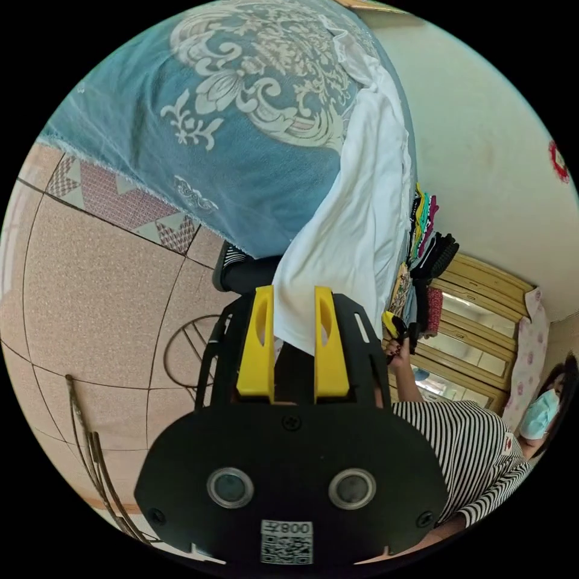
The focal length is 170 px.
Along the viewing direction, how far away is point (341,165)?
~16.3 centimetres.

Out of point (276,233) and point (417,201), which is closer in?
Point (276,233).

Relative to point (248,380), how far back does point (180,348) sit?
~61.5 centimetres.

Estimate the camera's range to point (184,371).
~72.7 centimetres.

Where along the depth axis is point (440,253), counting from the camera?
~106.3 centimetres.

